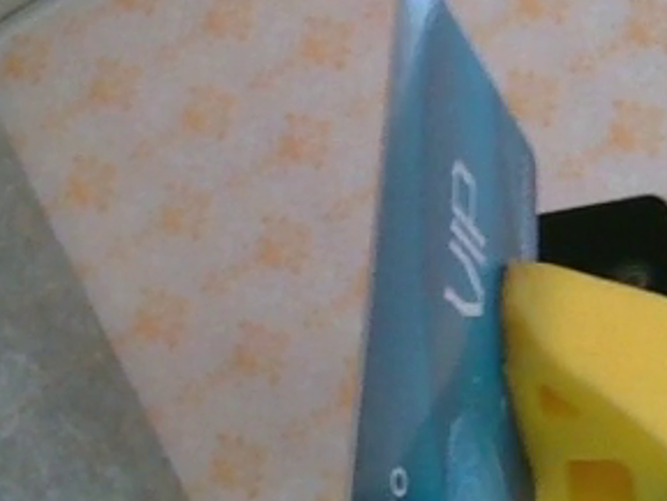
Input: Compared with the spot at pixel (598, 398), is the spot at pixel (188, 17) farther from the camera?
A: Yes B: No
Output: A: Yes
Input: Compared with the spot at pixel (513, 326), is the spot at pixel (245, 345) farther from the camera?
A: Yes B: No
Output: A: Yes
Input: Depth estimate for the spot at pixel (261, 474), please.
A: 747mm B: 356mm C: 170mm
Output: A: 747mm
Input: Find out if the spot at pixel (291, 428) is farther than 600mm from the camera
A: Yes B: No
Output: A: Yes
